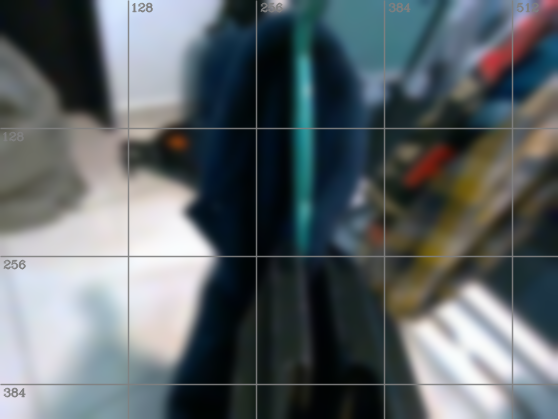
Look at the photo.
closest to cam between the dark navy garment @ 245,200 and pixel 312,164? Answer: It looks like pixel 312,164 is nearer.
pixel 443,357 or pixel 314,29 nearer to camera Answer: It's pixel 314,29.
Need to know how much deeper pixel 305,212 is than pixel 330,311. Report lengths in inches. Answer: Roughly 0.8 inches.
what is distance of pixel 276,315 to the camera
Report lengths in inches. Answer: Approximately 2.7 inches.
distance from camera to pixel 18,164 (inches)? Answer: Depth: 34.0 inches.
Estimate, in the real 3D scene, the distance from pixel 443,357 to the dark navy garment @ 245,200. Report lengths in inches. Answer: ~37.4 inches
